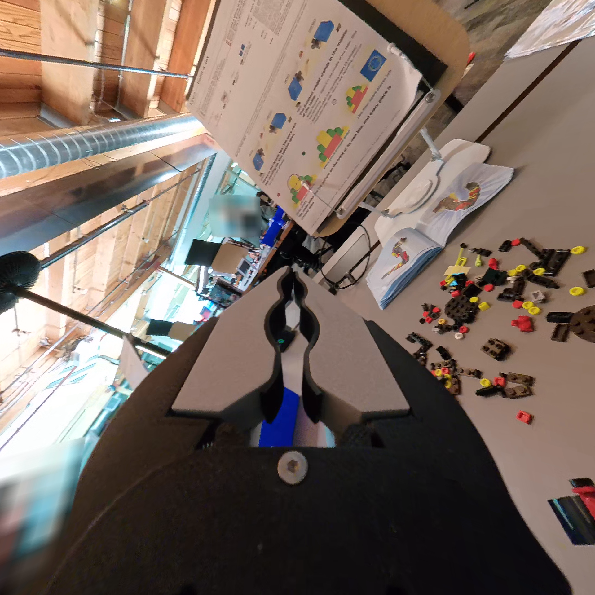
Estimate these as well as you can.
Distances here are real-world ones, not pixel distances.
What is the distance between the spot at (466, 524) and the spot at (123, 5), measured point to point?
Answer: 496.3 cm or so.
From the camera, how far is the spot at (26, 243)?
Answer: It's roughly 205.9 cm from the lens.
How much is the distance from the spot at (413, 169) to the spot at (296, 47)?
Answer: Close to 35.6 cm.
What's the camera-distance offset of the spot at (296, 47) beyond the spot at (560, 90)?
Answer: About 6.4 cm.
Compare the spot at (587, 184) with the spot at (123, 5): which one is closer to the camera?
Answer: Pretty sure it's the spot at (587, 184).
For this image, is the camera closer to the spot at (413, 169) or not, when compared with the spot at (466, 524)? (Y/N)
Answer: N
